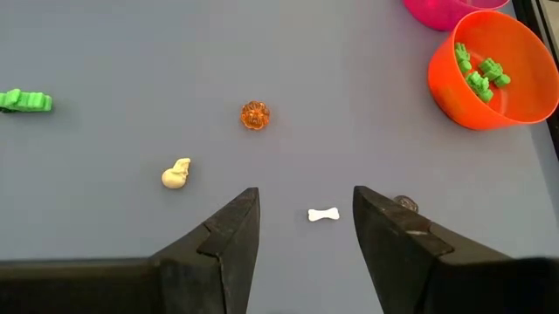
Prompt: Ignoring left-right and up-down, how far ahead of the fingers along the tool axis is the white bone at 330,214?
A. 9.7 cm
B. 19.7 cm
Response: A

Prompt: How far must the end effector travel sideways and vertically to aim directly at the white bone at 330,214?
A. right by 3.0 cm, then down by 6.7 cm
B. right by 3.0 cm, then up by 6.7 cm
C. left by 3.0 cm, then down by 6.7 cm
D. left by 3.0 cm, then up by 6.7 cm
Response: A

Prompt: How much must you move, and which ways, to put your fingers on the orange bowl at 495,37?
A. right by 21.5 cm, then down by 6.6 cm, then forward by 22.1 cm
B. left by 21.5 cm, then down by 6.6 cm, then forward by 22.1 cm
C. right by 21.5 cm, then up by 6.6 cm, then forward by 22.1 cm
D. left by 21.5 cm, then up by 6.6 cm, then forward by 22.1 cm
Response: C

